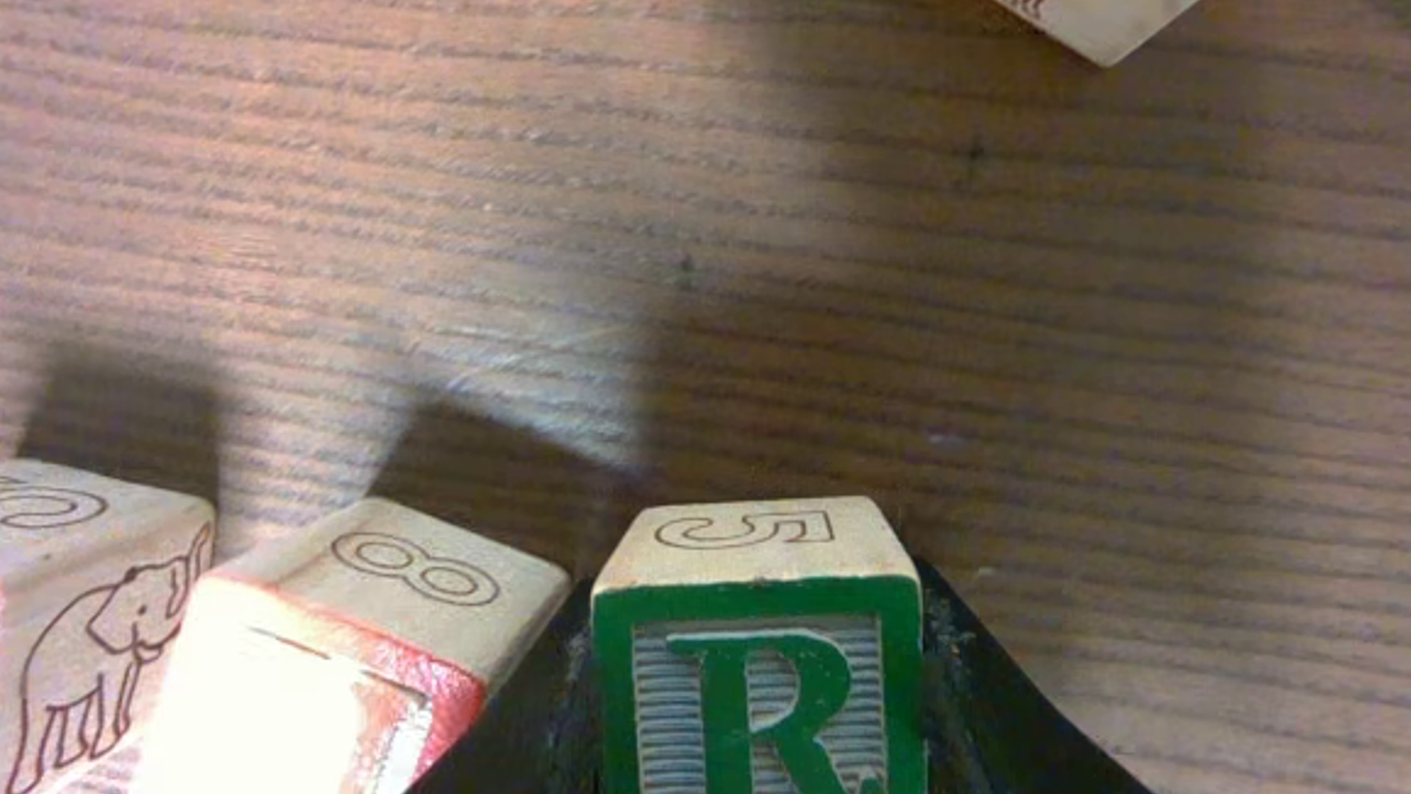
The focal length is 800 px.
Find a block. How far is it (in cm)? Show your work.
Location: (757, 609)
Endpoints: (598, 653), (920, 646)
Size in pixels = sqrt((920 - 598)^2 + (653 - 646)^2) = 322 px
True size: about 2.9 cm
Distance = focal length * true size / size in pixels = 800 * 2.9 / 322 = 7.2 cm
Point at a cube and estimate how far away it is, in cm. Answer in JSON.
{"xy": [362, 624], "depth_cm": 7.5}
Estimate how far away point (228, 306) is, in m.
0.104
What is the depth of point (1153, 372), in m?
0.097
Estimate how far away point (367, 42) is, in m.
0.101
